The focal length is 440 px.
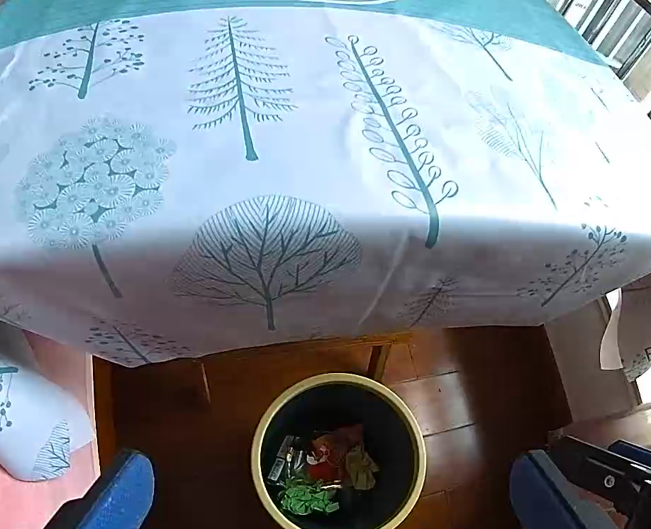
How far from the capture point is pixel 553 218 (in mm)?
240

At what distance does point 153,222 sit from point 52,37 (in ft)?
0.750

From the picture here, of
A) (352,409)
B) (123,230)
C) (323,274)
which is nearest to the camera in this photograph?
(123,230)

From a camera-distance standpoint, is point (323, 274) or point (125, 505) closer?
point (125, 505)

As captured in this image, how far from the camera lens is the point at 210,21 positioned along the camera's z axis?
0.941ft

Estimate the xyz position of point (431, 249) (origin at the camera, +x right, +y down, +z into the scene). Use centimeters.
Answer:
(5.7, -0.9, 23.3)

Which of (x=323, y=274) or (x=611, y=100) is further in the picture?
(x=611, y=100)

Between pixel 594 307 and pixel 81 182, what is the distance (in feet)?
2.711

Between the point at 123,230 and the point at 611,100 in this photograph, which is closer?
the point at 123,230

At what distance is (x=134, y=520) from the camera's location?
0.087 meters

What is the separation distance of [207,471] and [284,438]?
0.168 m

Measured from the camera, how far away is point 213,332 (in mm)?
284

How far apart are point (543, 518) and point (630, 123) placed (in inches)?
16.34

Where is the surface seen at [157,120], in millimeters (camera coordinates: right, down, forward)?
(-94, -84, 225)

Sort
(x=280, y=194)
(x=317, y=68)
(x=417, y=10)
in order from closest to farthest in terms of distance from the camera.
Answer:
(x=280, y=194), (x=317, y=68), (x=417, y=10)

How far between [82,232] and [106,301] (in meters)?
0.050

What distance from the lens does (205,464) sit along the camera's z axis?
715mm

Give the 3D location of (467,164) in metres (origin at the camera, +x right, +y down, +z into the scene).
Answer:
(0.083, -0.061, 0.246)

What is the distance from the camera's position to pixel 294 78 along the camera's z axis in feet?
0.851

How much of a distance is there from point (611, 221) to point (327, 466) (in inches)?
23.50

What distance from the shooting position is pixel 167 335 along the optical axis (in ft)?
0.896

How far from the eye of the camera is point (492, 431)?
84.0cm

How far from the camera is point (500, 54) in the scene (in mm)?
335
